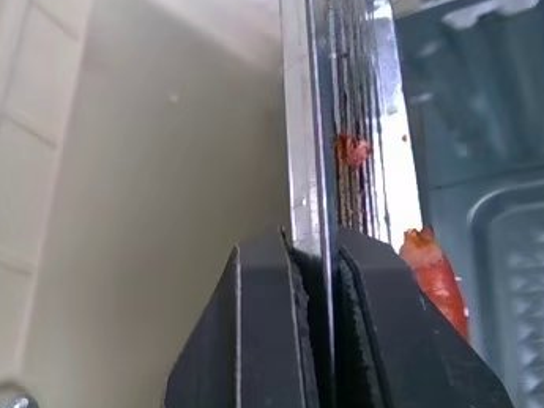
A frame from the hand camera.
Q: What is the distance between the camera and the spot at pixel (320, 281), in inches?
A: approx. 3.0 inches
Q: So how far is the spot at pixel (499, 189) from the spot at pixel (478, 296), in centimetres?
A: approx. 6.4 centimetres
